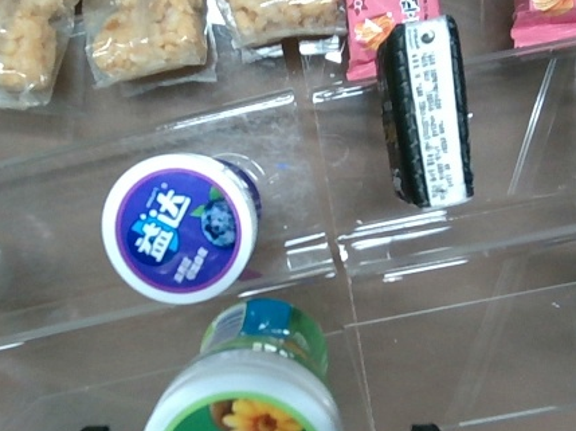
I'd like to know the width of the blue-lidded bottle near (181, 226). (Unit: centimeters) Probably around 5.6 centimeters.
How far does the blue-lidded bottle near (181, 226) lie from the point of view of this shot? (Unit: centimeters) 18.4 centimeters or so.
